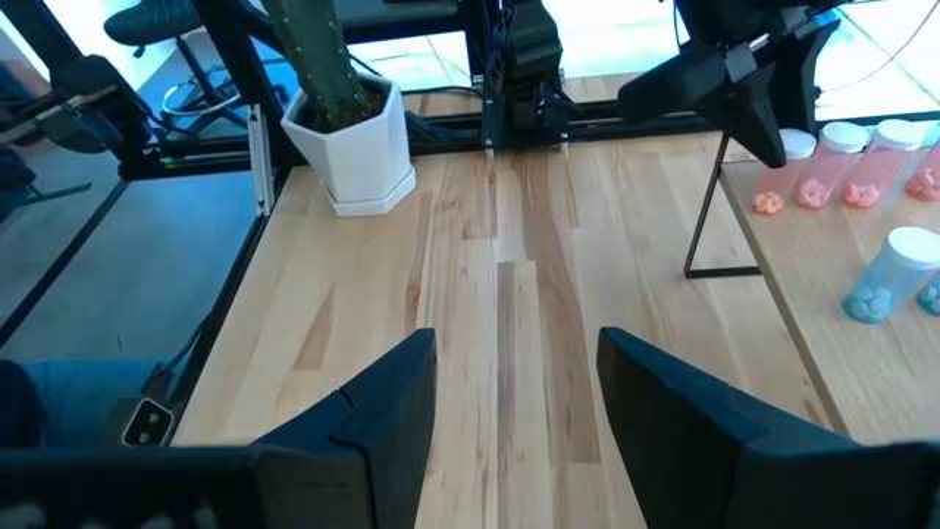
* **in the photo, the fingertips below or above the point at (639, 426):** above
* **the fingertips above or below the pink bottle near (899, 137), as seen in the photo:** below
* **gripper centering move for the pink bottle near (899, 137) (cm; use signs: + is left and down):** [-27, -2]
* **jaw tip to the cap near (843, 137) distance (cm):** 33
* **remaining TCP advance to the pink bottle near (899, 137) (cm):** 23
